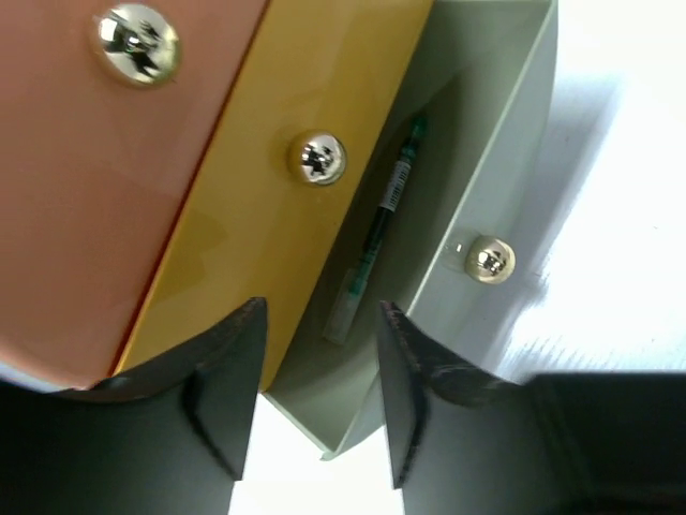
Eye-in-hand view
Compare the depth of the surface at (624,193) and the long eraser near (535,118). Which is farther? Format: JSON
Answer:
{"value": null}
Find a thin pen. Give the pixel, then the depth in cm. Format: JSON
Answer:
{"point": [375, 241], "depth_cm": 24.2}
Is the surface at (261,34) at less than 30 cm from the camera? Format: JSON
Answer:
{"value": true}
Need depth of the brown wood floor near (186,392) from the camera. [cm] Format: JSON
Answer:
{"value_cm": null}
Locate any drawer knobs and estimate the distance from the camera (cm). Format: JSON
Answer:
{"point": [318, 158], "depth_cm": 16.0}
